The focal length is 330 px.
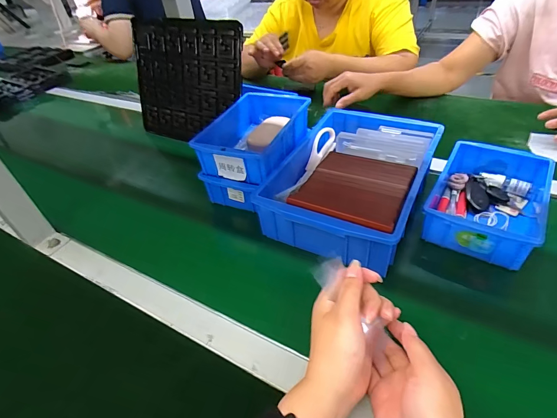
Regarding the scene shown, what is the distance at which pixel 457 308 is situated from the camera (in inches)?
16.69

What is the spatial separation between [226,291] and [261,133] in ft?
1.076

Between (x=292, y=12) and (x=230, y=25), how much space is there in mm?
503

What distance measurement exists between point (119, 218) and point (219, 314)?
0.269 meters

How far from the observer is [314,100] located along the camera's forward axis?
879 millimetres

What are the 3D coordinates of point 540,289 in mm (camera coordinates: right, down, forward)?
(324, 100, 408)

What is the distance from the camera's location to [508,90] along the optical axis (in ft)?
2.823

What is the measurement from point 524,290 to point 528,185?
19.2 cm

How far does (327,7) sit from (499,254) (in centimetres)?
101.1

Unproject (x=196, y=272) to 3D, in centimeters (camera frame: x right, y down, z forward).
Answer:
(-16.0, 12.4, 64.3)

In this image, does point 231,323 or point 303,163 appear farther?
point 303,163

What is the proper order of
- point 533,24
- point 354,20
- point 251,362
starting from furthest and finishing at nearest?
point 354,20 > point 533,24 > point 251,362

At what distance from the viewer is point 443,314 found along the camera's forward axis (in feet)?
1.404

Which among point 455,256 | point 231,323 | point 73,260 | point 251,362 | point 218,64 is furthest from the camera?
point 218,64

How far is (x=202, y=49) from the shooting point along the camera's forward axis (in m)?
0.688

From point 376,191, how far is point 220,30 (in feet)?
1.496

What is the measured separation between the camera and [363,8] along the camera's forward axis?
931 millimetres

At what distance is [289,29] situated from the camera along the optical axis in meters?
1.063

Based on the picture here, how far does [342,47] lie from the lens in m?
0.992

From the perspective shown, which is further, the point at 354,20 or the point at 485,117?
the point at 354,20

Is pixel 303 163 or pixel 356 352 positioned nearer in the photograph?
pixel 356 352

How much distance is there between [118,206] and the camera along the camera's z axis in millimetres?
550

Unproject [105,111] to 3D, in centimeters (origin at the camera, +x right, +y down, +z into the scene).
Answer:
(-106.0, -59.4, 202.1)
